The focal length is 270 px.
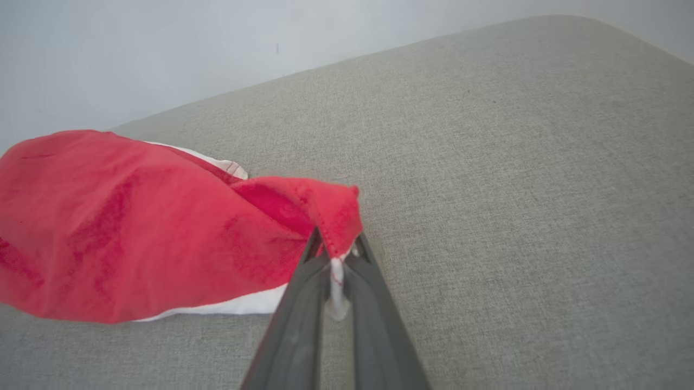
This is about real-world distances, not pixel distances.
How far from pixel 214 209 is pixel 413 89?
0.670 feet

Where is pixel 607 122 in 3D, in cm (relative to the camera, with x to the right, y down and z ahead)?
(18.5, -5.0, 18.2)

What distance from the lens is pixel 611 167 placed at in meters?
0.16

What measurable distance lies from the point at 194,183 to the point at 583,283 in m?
0.20

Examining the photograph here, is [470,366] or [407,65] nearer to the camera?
[470,366]

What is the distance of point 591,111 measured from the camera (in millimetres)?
191

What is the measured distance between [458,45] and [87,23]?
0.61 metres

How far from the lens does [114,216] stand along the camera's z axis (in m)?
0.14

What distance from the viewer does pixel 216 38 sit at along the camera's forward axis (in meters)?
0.47

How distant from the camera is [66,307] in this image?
0.14 metres

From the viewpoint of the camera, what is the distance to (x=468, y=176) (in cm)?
17.3

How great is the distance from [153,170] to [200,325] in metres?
0.09

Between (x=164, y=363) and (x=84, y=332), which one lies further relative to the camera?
(x=84, y=332)

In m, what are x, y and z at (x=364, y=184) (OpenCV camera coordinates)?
(0.011, -0.005, 0.186)

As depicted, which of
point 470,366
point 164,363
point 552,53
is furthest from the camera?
point 552,53

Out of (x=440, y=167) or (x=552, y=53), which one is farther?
(x=552, y=53)

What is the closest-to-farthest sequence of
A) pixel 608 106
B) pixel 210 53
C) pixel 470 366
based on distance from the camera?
pixel 470 366 < pixel 608 106 < pixel 210 53

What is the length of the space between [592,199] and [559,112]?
0.08 m

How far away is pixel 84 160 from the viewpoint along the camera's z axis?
164mm

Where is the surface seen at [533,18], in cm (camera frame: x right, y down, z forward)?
(23.2, -21.9, 32.4)

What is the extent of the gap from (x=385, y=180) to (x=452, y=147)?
55 mm

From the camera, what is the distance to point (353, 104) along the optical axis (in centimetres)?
25.5

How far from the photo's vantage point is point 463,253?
0.14 m
